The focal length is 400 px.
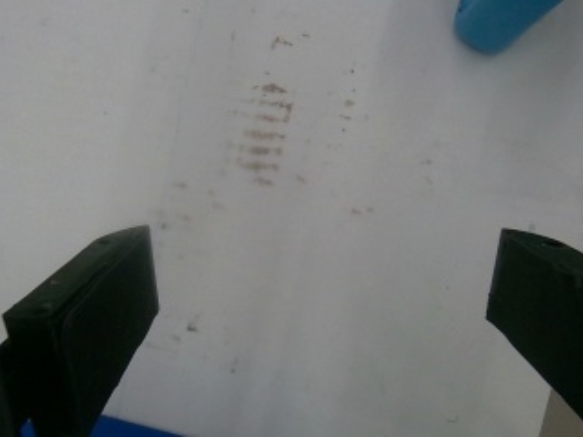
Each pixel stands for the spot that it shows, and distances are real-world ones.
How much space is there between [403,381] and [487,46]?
23.7 centimetres

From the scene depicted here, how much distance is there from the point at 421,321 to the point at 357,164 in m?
0.119

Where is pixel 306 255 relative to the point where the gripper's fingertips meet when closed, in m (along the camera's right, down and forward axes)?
(0.004, 0.019, 0.168)

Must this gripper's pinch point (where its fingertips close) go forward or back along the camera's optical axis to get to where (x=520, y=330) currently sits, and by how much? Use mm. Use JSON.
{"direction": "back", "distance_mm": 31}

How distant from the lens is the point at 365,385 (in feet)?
0.925

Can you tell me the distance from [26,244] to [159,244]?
10.1cm

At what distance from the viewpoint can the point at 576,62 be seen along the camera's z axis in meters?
0.277

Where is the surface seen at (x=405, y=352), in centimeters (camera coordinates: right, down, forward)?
(8.1, 9.5, 28.1)

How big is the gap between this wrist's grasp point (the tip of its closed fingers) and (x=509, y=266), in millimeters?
49

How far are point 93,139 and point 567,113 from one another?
0.337 meters

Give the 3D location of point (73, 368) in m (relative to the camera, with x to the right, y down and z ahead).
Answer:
(-0.035, 0.024, 0.063)

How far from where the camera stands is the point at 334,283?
0.923 feet

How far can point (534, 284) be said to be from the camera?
7.8 centimetres

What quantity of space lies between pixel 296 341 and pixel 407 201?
12.7 centimetres

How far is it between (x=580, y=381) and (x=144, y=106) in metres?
0.287

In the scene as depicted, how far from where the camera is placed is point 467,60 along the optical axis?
10.94 inches

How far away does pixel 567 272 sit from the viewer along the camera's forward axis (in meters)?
0.070

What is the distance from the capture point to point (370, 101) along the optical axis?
28.0 centimetres

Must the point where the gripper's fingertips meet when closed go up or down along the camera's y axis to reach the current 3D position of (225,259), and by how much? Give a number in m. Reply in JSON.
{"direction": "down", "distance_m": 0.022}

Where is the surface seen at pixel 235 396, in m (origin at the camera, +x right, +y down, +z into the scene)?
(-0.040, 0.128, 0.284)

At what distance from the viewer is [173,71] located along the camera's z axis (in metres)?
0.283

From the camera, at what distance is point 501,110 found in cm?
27.8
